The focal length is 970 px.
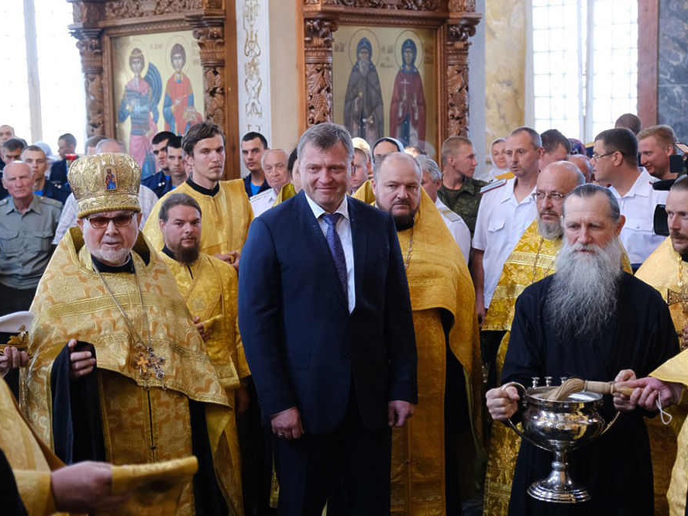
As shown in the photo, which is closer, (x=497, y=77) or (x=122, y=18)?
(x=122, y=18)

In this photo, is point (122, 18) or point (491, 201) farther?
point (122, 18)

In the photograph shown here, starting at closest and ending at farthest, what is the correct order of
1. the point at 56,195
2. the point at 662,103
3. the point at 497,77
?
the point at 56,195
the point at 662,103
the point at 497,77

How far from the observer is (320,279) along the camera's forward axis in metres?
3.78

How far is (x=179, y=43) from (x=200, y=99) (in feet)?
1.88

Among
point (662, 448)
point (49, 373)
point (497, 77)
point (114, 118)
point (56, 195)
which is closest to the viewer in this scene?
point (49, 373)

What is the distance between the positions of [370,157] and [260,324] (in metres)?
4.09

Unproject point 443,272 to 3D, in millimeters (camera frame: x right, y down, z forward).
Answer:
(494, 71, 4832)

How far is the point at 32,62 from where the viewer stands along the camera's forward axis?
15.7 meters

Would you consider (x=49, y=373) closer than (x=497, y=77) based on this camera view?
Yes

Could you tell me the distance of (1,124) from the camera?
1526 cm

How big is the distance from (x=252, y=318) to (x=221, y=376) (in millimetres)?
959

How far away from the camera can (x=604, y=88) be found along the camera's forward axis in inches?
672

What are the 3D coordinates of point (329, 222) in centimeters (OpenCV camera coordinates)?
(-6, -14, 392)

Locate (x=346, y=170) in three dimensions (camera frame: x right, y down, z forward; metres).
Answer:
(0.01, -0.35, 3.92)

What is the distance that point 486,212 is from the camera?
19.4 ft

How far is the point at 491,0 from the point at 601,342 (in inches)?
532

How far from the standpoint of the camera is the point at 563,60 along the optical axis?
1712cm

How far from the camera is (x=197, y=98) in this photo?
30.2 ft

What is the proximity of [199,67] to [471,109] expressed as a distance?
2.78 meters

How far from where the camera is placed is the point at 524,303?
12.6 ft

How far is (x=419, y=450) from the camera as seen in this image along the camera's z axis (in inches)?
189

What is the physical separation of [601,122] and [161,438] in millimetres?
14452
